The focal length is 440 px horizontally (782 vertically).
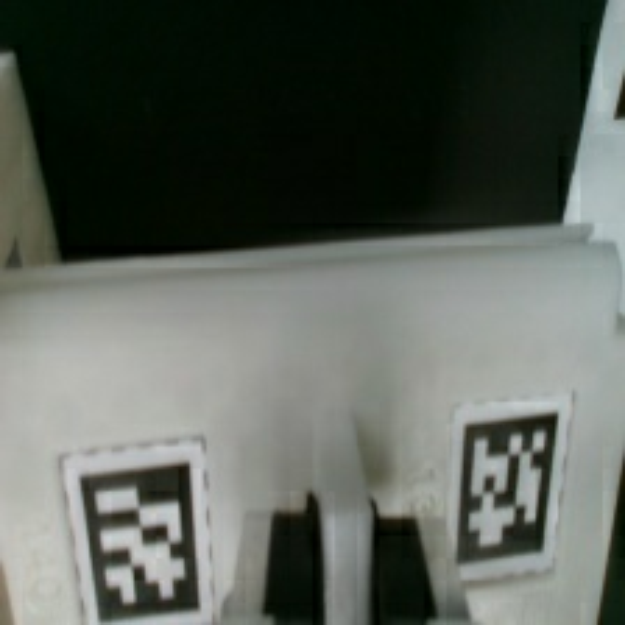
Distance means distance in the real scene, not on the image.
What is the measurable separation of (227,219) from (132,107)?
0.028 m

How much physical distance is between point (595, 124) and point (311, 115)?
0.286 feet

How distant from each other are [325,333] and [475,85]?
0.072 meters

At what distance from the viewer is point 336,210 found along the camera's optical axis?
0.127 meters

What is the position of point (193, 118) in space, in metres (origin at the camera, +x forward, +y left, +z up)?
(0.112, 0.031, 0.027)

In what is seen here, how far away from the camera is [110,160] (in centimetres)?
11.2

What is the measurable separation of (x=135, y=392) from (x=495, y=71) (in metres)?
0.103

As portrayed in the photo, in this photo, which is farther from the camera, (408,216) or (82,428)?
(408,216)

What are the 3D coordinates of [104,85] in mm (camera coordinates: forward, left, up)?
(106, 51, 30)

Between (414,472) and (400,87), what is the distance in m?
0.061

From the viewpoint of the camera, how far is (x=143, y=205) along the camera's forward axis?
0.117 meters

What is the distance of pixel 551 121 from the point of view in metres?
0.130

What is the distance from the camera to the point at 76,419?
3.06 inches

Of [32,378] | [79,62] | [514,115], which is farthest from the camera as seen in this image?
[514,115]

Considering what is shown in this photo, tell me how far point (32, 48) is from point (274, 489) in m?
0.080

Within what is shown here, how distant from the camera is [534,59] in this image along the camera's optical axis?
12.3 centimetres

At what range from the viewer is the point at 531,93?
12.6cm

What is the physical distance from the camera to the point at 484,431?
0.085 meters

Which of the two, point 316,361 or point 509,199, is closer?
point 316,361

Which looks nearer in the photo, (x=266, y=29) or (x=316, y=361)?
(x=316, y=361)

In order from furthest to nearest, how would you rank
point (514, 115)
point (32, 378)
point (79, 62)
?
point (514, 115) > point (79, 62) > point (32, 378)

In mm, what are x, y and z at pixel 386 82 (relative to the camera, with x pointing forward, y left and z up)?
(118, -19, 34)

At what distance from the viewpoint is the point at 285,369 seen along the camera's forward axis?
7.9cm
